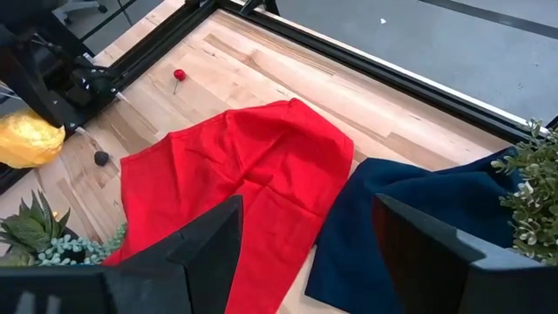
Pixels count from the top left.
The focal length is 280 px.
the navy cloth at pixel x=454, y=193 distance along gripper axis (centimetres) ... 20.8
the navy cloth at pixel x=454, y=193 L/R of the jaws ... right
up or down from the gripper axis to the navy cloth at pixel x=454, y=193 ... down
